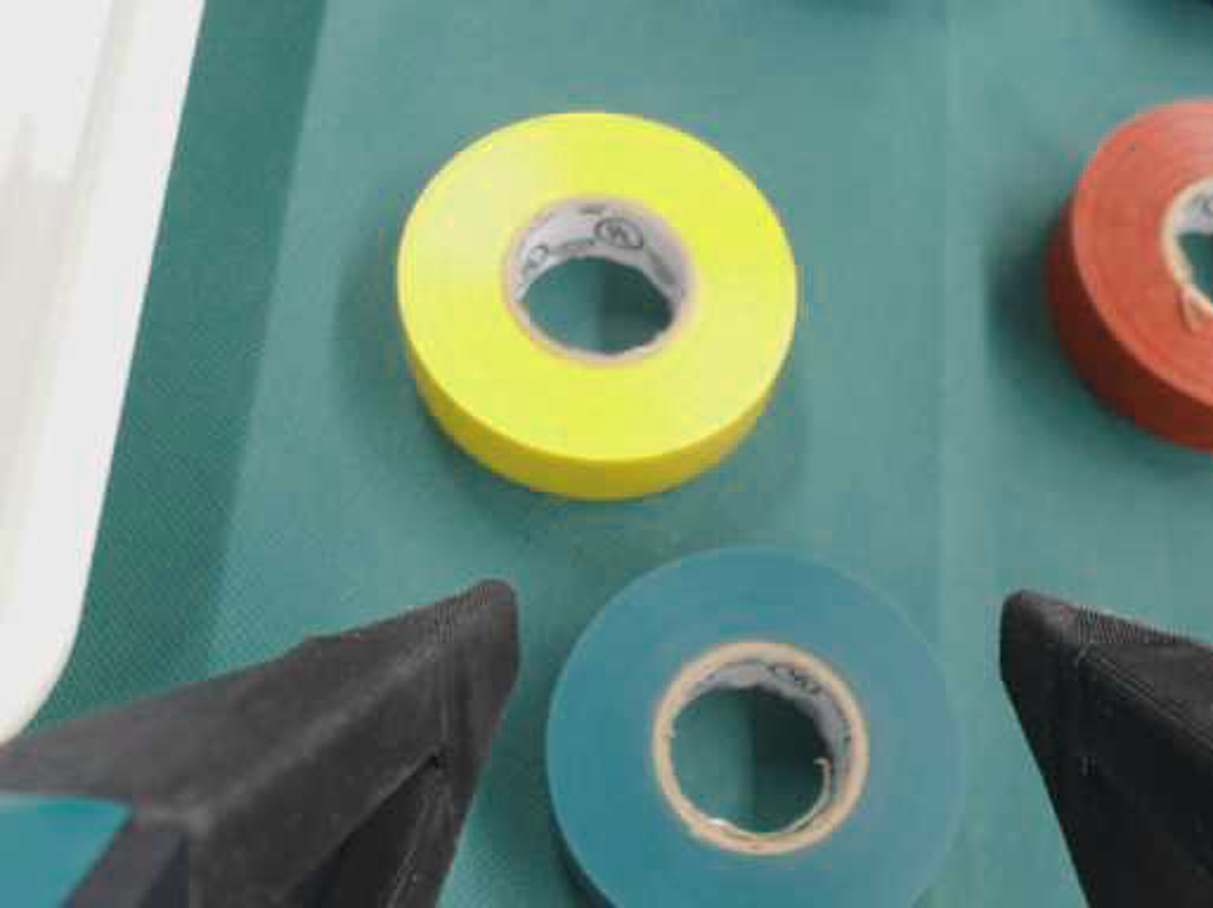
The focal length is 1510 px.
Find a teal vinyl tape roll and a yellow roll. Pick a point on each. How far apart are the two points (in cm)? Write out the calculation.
Teal vinyl tape roll: pixel (717, 620), depth ≈ 25.9 cm
Yellow roll: pixel (549, 190), depth ≈ 28.4 cm
Gap across the image ≈ 8.6 cm
Depth gap = 28.4 − 25.9 = 2.5 cm
Total distance = √(gap across the image² + depth gap²) = √(8.6² + 2.5²) = 9.0 cm
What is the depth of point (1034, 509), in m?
0.30
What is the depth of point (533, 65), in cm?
31.6
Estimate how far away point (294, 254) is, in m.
0.29
